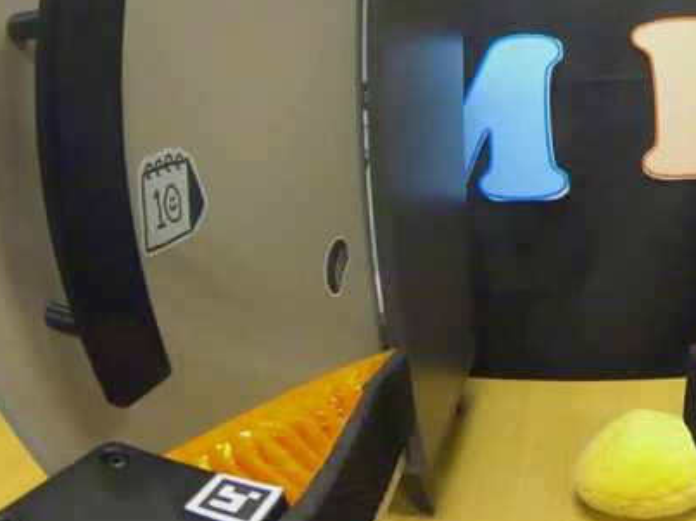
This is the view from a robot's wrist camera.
In this photo, of point (x=648, y=390) and point (x=475, y=302), the more distant one is point (x=475, y=302).
The camera is separated from point (x=681, y=2) by 644 mm.
The distance from the camera to point (x=499, y=323) is 901 mm.
Between point (x=368, y=401) and point (x=608, y=495), the object deeper in the scene is point (x=608, y=495).
The camera's distance to point (x=249, y=420) comes out to 126 mm.
